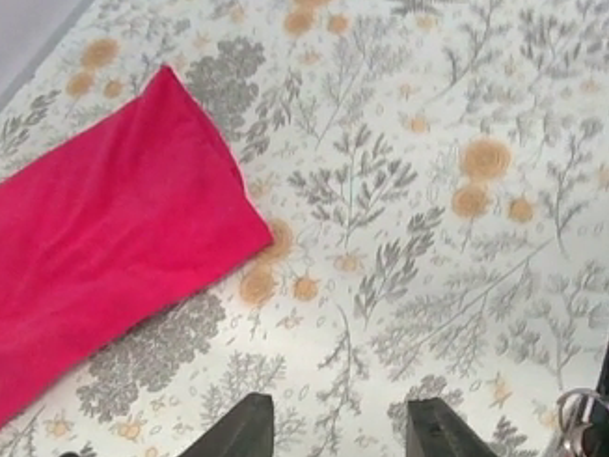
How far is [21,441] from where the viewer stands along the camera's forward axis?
54.0cm

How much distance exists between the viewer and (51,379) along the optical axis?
0.549 m

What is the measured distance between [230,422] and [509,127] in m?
0.513

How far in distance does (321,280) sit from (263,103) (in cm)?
19.3

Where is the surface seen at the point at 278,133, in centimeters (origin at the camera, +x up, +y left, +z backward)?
(8.0, 2.1, -64.3)

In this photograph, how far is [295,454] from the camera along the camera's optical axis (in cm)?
48.4

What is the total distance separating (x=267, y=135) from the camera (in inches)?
25.38

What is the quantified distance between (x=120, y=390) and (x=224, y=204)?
166 millimetres

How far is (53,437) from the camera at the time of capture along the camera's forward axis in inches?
21.08

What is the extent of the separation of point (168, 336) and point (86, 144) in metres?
0.212

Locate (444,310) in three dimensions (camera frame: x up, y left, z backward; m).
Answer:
(-0.059, -0.101, -0.514)

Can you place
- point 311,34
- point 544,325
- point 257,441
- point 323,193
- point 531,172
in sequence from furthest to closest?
point 311,34 → point 323,193 → point 531,172 → point 544,325 → point 257,441

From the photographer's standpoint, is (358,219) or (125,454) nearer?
(125,454)

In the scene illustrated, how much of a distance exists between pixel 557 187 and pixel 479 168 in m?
0.062

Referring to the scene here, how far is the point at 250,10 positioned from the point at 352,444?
0.448 m

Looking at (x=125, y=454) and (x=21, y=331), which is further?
(x=21, y=331)

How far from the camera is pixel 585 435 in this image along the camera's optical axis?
6.03 inches

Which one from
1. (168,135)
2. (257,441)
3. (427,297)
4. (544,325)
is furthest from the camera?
(168,135)

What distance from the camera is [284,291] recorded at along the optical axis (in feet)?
1.821

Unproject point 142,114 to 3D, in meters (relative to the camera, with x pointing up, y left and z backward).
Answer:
(0.098, 0.141, -0.663)

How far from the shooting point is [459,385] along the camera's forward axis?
0.481m

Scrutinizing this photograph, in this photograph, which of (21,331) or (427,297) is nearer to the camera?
(427,297)

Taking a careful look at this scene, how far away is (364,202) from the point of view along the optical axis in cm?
58.2
